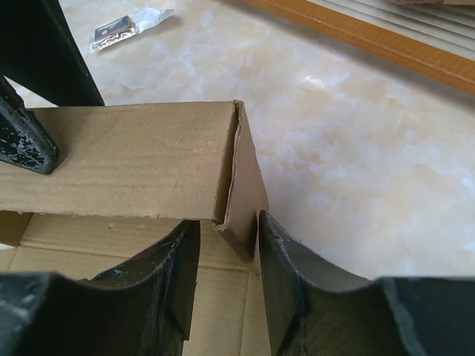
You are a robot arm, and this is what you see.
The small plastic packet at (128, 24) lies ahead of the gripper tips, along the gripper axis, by 234 mm.
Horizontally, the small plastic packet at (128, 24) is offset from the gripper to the left.
